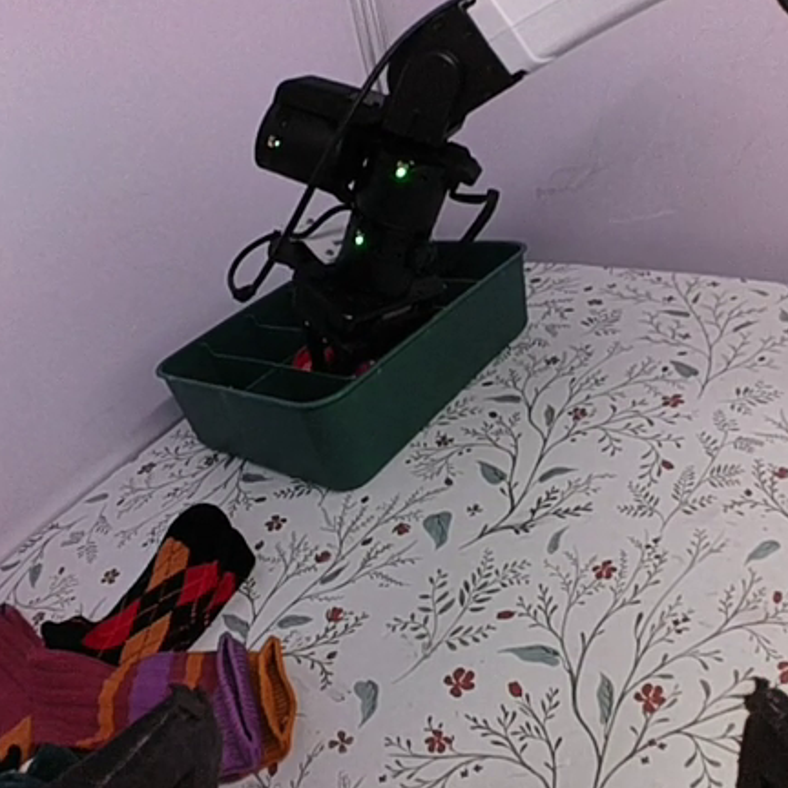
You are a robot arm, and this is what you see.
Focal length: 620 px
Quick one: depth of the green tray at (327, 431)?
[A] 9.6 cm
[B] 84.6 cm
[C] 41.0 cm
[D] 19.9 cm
C
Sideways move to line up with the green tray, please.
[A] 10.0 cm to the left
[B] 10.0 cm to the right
A
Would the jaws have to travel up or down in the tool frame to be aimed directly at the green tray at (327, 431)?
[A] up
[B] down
B
